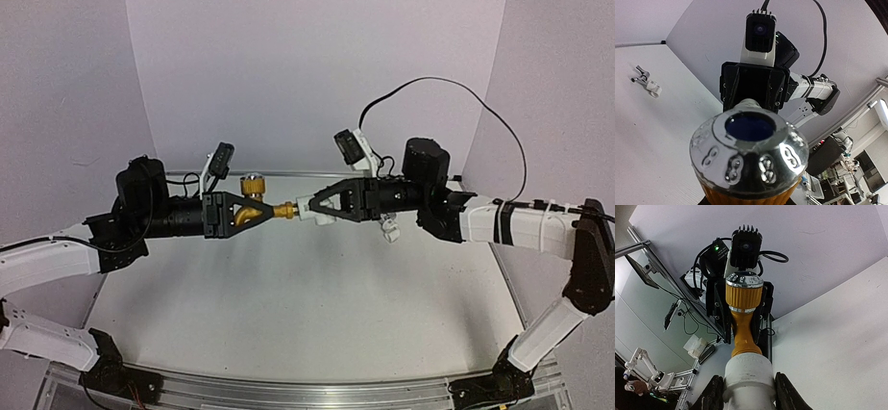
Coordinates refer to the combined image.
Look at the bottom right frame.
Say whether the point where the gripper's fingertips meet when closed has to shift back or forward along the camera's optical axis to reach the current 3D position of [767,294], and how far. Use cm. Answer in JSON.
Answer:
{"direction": "forward", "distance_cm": 12.7}

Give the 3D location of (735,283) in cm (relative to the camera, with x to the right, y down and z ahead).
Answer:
(-1.2, -2.3, 13.5)

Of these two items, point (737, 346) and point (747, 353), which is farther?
point (737, 346)

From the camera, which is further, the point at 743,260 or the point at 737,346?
the point at 743,260

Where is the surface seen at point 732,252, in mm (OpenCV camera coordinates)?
(-19, -67, 168)

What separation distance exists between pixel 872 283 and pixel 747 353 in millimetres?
635

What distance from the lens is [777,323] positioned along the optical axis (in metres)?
0.707

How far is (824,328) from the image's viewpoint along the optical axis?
1.590 feet

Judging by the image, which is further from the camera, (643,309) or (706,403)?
(643,309)

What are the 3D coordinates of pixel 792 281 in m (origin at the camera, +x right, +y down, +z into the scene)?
(0.202, -0.120, 0.651)

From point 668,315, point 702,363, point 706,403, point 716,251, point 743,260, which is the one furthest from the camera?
point 702,363

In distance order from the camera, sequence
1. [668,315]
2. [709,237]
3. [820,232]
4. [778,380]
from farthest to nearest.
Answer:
1. [668,315]
2. [709,237]
3. [820,232]
4. [778,380]

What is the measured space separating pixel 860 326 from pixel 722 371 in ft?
2.026

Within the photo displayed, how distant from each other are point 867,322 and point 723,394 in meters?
0.493

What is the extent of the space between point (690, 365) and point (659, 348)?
0.474 m

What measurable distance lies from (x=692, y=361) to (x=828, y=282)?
69.32 inches

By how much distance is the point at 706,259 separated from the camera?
251 millimetres

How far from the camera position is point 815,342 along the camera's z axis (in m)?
0.467

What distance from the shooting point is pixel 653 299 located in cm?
127.3

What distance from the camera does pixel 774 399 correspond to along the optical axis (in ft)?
0.262

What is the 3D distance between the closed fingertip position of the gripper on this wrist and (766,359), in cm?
2.1

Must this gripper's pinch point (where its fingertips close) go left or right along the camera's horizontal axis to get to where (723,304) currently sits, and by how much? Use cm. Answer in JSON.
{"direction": "left", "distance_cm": 3.2}

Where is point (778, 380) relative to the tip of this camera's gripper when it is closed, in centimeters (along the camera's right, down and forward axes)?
(1.7, -0.5, -0.8)

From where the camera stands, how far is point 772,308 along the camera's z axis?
2.428 ft

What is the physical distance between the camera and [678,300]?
0.720m

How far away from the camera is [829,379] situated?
0.332 metres

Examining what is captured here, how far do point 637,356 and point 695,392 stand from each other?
0.487m
